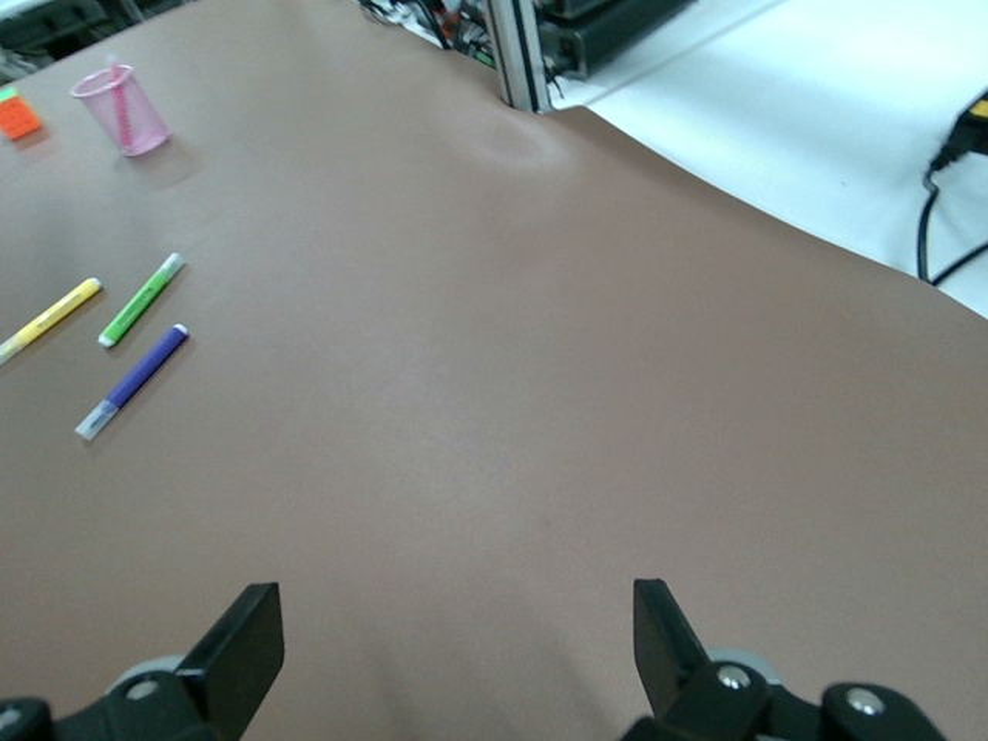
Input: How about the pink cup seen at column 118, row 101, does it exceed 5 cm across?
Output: Yes
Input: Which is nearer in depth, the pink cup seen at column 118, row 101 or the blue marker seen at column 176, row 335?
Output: The blue marker
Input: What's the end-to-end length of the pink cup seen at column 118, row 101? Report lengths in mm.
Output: 131 mm
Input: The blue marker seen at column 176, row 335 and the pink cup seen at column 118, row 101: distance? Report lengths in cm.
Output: 51.9 cm
